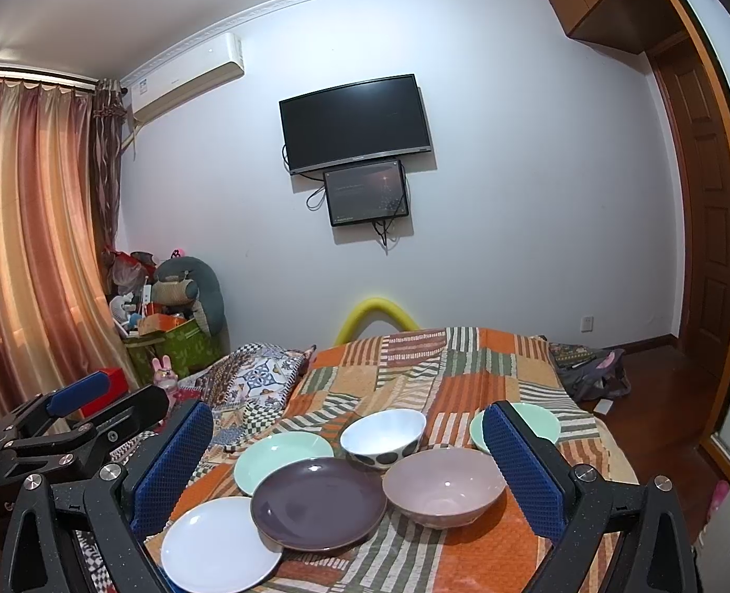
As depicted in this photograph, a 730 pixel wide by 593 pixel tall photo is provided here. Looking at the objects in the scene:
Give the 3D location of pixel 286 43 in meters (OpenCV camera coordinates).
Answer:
(-0.423, -1.485, 1.416)

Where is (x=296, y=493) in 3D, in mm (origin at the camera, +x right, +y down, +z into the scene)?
(-99, 289, 406)

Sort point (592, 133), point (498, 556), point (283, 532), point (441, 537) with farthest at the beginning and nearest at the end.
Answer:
point (592, 133), point (283, 532), point (441, 537), point (498, 556)

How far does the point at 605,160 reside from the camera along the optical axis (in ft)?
4.431

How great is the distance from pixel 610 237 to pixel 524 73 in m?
1.028

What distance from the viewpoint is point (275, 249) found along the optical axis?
1.708 meters

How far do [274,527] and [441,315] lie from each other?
145.8 cm

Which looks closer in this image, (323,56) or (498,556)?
(498,556)

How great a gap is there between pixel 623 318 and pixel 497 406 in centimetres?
213.1

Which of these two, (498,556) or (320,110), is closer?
(498,556)

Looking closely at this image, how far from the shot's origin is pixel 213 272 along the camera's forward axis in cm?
172.4

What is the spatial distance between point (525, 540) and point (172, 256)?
6.982ft

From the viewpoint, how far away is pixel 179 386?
3.195 ft

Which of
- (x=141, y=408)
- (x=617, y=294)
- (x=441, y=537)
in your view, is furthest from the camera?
(x=617, y=294)

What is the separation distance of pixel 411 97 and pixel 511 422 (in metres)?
1.651

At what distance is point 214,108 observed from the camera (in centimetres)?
155.8

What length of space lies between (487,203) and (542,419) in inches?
52.05

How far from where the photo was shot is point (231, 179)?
1.648 meters

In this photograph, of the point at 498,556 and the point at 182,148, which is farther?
the point at 182,148

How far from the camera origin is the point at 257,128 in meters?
1.564

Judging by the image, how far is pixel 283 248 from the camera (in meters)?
1.700

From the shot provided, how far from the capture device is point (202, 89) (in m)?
1.527

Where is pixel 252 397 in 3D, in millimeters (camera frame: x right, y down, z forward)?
(-315, 284, 842)
